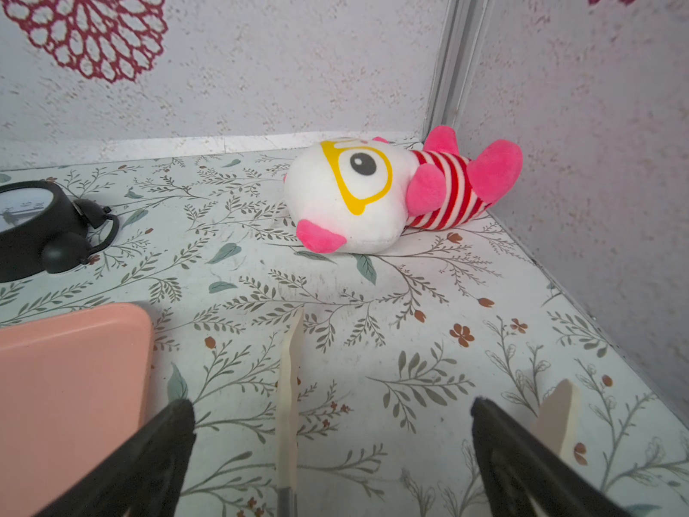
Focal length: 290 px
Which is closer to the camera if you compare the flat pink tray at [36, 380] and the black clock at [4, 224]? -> the flat pink tray
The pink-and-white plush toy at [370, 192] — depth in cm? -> 20.9 cm
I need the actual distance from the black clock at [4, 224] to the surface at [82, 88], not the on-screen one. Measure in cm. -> 22.3 cm
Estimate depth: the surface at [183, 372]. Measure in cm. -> 18.6 cm
